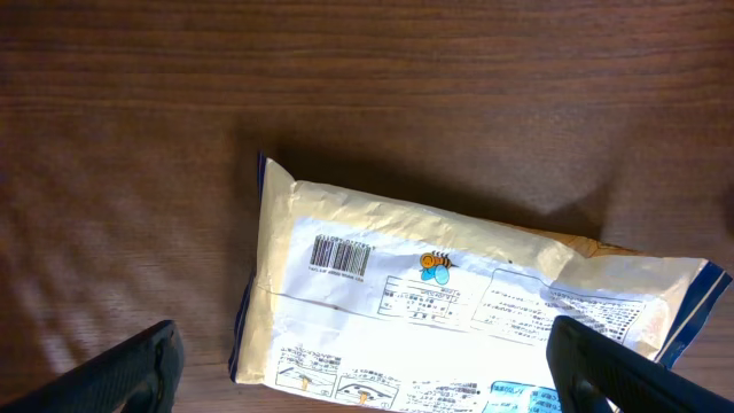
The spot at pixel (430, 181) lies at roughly 193 mm from the camera.
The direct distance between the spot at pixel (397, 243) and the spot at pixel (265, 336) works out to 78 mm.
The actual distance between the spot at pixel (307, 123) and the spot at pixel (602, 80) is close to 145 mm.
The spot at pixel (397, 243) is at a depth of 166 mm.
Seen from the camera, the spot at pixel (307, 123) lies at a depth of 181 mm.
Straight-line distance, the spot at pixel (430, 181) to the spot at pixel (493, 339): 84 mm.
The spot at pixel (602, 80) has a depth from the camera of 179 mm.
